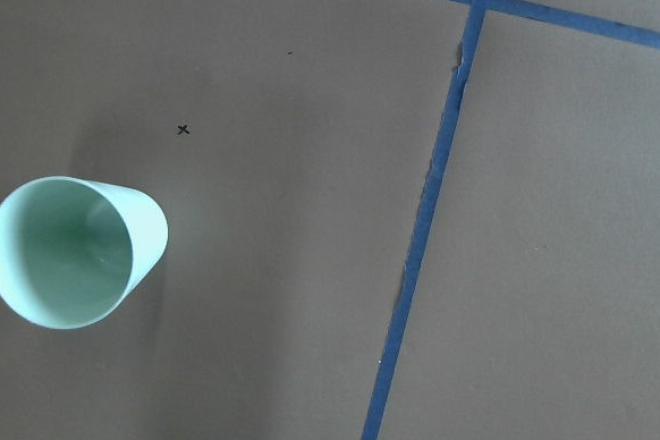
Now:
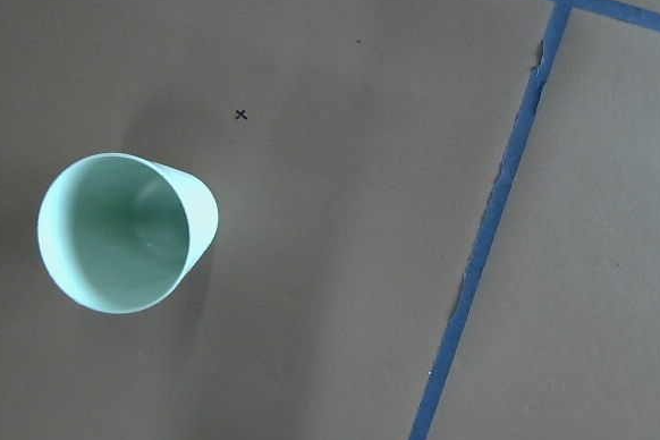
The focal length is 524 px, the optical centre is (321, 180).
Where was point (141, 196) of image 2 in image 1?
[91, 215]
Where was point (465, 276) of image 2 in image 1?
[406, 267]
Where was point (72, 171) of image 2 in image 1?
[16, 196]
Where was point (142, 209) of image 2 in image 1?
[93, 227]
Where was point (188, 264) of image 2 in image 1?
[135, 278]
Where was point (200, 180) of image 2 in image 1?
[147, 196]
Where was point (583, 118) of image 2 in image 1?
[503, 112]
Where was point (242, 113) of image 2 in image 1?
[184, 128]
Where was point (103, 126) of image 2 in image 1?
[50, 149]
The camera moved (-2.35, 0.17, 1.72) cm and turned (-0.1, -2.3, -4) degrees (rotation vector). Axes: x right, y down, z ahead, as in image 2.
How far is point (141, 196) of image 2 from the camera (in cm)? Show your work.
In image 1: (91, 215)
Lens distortion: small
Without the rotation = (91, 215) rotated by (0.1, 2.3, 4) degrees = (114, 198)
Parallax in x = 114 - 141 = -27 px
Pixels from centre = 114 - 321 = -207 px
Depth = (focal length * move right - pixels from centre * move ahead) / parallax = (524 * (-2.35) - (-207) * 1.72) / (-27) = (-1231.4 - (-356.04)) / (-27) = -875.36 / (-27) = 32.4 cm
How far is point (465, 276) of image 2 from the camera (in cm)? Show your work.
In image 1: (406, 267)
Lens distortion: small
Without the rotation = (406, 267) rotated by (0.1, 2.3, 4) degrees = (421, 273)
Parallax in x = 421 - 465 = -44 px
Pixels from centre = 421 - 321 = 100 px
Depth = (focal length * move right - pixels from centre * move ahead) / parallax = (524 * (-2.35) - 100 * 1.72) / (-44) = (-1231.4 - 172) / (-44) = -1403.4 / (-44) = 31.9 cm
